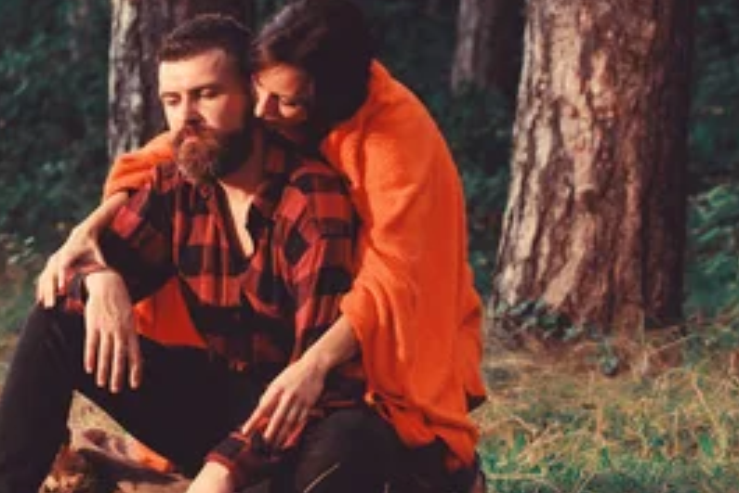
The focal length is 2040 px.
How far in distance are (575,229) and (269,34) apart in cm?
305

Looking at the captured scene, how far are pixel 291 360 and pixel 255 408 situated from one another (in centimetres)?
16

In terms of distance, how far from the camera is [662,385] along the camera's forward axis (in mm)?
7270

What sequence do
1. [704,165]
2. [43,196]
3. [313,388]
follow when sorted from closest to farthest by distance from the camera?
1. [313,388]
2. [43,196]
3. [704,165]

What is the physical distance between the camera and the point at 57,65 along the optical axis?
13.0m

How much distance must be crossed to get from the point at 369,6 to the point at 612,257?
10052 millimetres

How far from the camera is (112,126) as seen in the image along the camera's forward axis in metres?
8.40

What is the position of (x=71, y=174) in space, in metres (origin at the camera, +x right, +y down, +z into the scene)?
(-1.76, -0.43, 11.95)

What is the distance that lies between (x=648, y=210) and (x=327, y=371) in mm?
3056

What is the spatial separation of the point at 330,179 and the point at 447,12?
14.1m

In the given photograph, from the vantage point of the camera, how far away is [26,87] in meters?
12.8

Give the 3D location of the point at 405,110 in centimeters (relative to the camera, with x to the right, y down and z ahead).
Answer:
(9, -34, 507)

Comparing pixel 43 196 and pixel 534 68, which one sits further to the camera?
pixel 43 196

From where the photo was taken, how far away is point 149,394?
522 centimetres

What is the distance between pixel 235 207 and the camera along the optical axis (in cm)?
521

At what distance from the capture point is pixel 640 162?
7746mm

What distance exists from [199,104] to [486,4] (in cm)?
978

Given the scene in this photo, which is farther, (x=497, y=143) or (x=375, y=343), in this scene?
(x=497, y=143)

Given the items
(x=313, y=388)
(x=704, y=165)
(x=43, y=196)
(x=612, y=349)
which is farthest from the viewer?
(x=704, y=165)

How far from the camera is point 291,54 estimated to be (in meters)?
4.98

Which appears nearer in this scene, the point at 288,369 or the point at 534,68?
the point at 288,369

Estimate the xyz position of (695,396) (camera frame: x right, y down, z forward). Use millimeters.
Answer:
(1130, 521, 7275)

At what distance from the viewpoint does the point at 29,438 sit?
16.1ft
